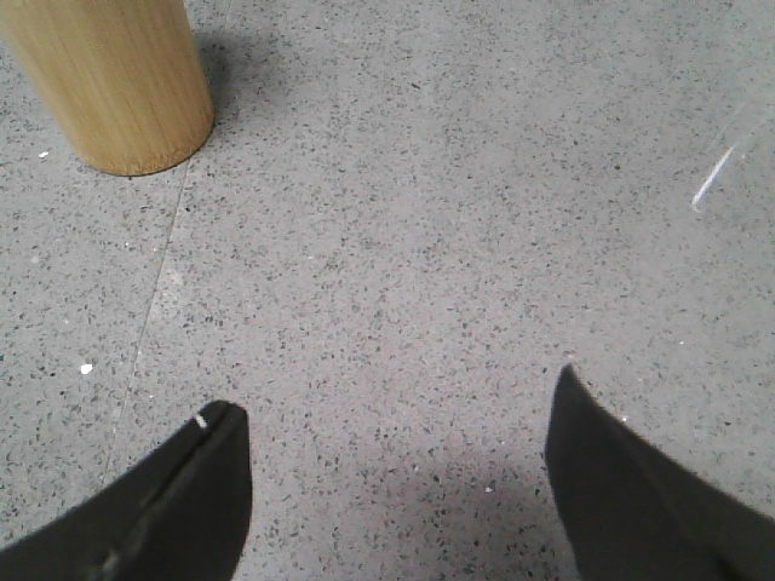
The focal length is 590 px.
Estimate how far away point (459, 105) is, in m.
0.356
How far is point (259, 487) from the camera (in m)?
0.246
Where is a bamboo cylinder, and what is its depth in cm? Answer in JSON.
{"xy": [114, 67], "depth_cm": 26.3}
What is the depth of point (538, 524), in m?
0.241
